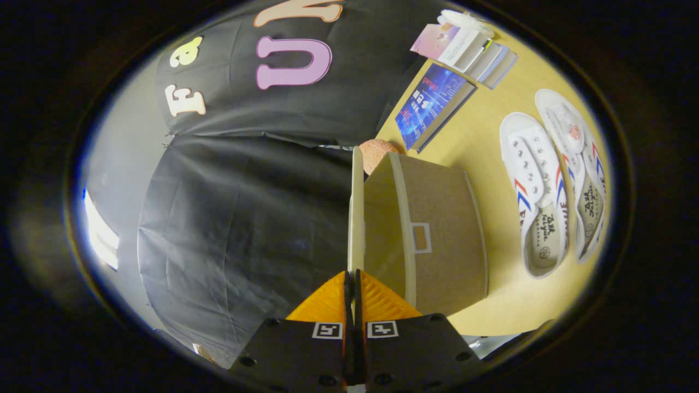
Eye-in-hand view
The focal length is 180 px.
Give a pixel on a yellow wooden table, and its distance along the optical axis in inches. Answer: (480, 125), 9.7 inches
brown cloth storage box visible? (yes/no) Answer: yes
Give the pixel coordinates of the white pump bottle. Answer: I can't tell, because I don't see any white pump bottle.
